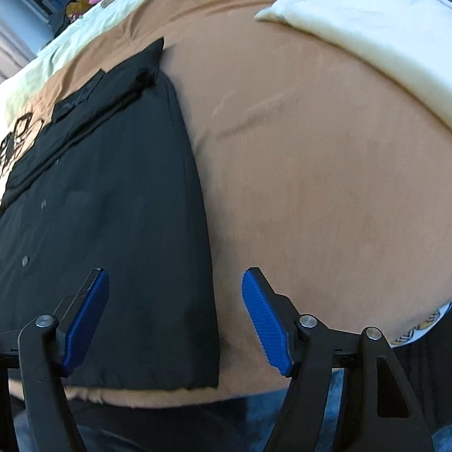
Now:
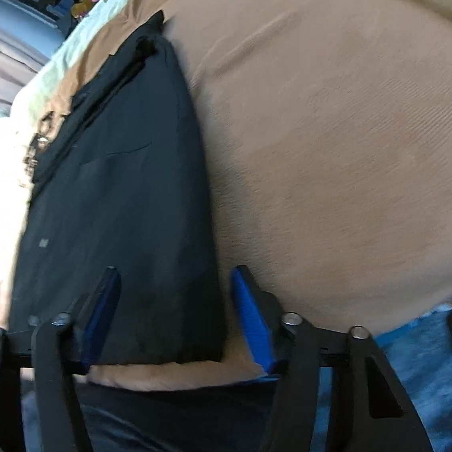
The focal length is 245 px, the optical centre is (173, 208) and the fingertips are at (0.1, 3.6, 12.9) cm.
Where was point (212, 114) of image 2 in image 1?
[213, 179]
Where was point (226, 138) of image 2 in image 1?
[227, 205]
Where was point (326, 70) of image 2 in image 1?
[332, 158]
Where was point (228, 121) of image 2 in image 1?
[229, 189]
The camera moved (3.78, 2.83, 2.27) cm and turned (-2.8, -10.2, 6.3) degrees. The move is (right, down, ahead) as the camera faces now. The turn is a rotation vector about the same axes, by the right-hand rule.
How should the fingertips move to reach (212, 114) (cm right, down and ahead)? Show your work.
In image 1: (213, 179)
Lens distortion: small
With the camera's turn undone = (213, 179) rotated by (2.8, 10.2, -6.3) degrees = (256, 158)
Disparity in x = 256 − 212 = 44 px
Pixels from centre = 256 − 173 = 83 px
Depth = (focal length × move right − pixels from centre × move ahead) / disparity = (245 × 3.78 − 83 × 2.27) / 44 = (926.1 − 188.41) / 44 = 737.69 / 44 = 16.8 cm
Right of the camera ≈ 2.8 cm
Down from the camera ≈ -6.8 cm
From the fingertips = (right, down, depth) − fingertips = (2.8, -6.8, 16.8) − (0.1, 3.6, 12.9) = (2.7, -10.4, 3.9) cm
Between the fingers? no
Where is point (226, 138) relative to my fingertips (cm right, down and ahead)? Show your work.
In image 1: (227, 205)
Lens distortion: small
With the camera's turn undone = (227, 205) rotated by (2.8, 10.2, -6.3) degrees = (274, 184)
Disparity in x = 274 − 226 = 48 px
Pixels from centre = 274 − 173 = 101 px
Depth = (focal length × move right − pixels from centre × move ahead) / disparity = (245 × 3.78 − 101 × 2.27) / 48 = (926.1 − 229.27) / 48 = 696.83 / 48 = 14.5 cm
Right of the camera ≈ 3.3 cm
Down from the camera ≈ -4.3 cm
From the fingertips = (right, down, depth) − fingertips = (3.3, -4.3, 14.5) − (0.1, 3.6, 12.9) = (3.2, -7.9, 1.6) cm
Between the fingers? no
